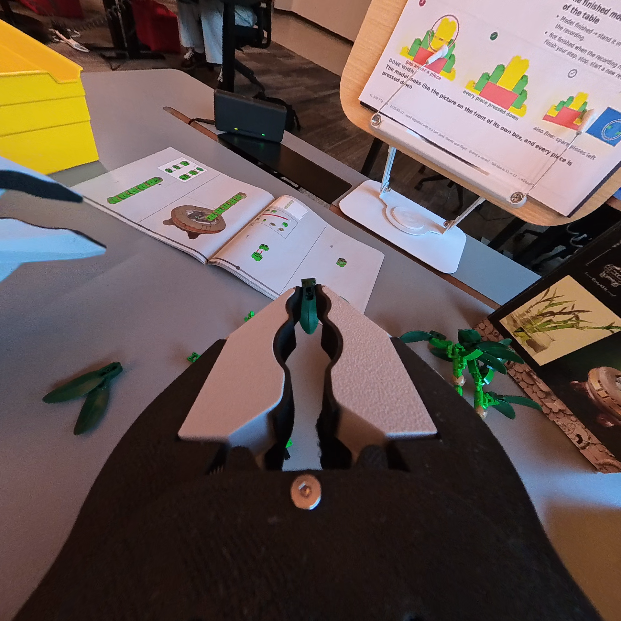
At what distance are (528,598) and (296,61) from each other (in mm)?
5102

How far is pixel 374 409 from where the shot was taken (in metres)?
0.07

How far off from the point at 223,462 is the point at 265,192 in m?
0.41

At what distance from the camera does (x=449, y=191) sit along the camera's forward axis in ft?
7.71

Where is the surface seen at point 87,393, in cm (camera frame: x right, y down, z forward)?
(-16.9, 6.3, 19.7)

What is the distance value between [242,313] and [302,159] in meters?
0.39

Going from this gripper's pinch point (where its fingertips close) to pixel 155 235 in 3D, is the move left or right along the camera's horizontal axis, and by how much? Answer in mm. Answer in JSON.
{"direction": "left", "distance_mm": 180}

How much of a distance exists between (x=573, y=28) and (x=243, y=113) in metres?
0.45

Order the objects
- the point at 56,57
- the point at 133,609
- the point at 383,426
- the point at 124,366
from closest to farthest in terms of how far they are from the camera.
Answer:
the point at 133,609, the point at 383,426, the point at 124,366, the point at 56,57

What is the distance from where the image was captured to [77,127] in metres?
0.31

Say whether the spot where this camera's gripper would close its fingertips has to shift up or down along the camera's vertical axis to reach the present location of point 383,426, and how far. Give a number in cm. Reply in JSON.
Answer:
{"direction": "down", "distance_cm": 4.3}

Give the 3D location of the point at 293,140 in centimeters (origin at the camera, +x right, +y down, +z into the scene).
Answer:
(-3.6, -36.0, 55.3)

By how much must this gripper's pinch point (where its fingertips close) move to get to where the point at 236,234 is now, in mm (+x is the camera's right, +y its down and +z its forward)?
(-96, -88, 192)

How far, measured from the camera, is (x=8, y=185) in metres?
0.17

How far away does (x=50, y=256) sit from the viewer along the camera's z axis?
6.68 inches

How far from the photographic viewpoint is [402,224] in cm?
45.2

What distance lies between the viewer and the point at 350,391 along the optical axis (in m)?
0.07

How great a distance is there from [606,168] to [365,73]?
0.29 m

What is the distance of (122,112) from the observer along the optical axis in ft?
1.45

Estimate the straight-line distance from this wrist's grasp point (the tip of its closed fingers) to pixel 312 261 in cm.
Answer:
20.4

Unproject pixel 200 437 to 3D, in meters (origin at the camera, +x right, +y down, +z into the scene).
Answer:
(-0.027, 0.031, 0.064)

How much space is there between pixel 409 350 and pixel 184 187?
0.40m

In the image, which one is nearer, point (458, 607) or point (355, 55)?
point (458, 607)

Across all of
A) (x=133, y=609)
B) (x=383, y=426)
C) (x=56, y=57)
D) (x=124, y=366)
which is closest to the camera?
(x=133, y=609)

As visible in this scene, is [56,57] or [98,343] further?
[56,57]

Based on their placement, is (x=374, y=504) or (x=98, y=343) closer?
(x=374, y=504)

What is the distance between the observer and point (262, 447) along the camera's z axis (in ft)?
0.24
